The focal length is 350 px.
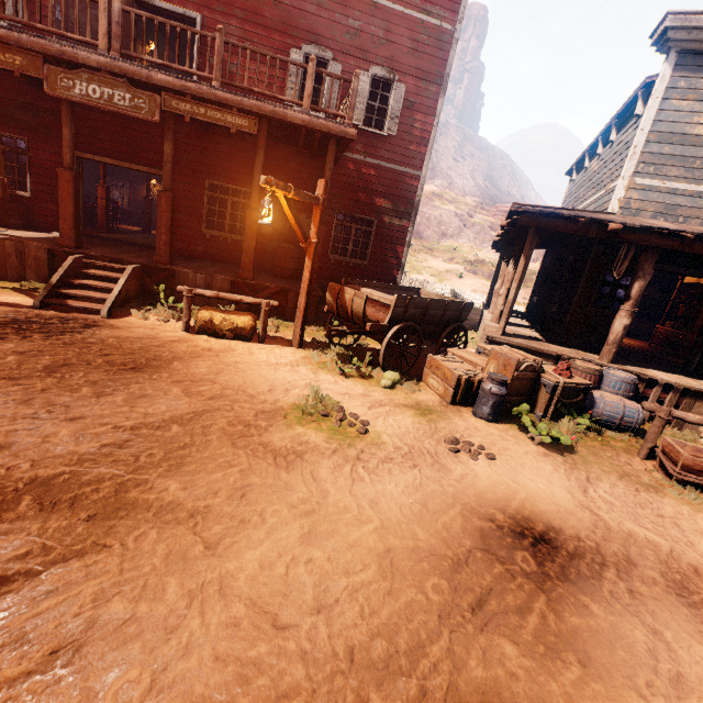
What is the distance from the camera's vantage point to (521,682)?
2137 millimetres

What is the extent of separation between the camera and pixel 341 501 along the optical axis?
333 centimetres

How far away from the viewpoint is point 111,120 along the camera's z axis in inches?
385

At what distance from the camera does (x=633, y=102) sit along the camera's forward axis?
8.88 m

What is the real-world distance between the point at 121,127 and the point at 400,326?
9.93 meters

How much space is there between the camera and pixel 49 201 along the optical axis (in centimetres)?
1012

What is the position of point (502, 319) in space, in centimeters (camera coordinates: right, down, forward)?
(353, -76, 821)

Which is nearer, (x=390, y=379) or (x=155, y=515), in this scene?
(x=155, y=515)

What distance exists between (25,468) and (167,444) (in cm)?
108

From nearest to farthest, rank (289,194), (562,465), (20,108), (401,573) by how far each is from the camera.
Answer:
(401,573) < (562,465) < (289,194) < (20,108)

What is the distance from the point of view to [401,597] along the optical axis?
2.52 m

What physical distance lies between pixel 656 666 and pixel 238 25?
14173mm

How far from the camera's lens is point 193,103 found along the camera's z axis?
24.2ft

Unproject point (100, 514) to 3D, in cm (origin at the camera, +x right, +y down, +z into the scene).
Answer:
(-192, 125, 268)

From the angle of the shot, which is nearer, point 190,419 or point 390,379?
point 190,419

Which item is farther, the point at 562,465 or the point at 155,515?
the point at 562,465

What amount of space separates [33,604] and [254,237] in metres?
8.03

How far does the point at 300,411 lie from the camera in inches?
192

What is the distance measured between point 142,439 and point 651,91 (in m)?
12.1

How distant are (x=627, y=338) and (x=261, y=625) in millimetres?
16839

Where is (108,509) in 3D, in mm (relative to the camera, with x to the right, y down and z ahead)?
(-1898, 1230, 2742)

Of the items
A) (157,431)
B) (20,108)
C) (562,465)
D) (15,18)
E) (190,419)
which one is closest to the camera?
(157,431)

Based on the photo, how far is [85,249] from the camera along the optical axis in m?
8.33
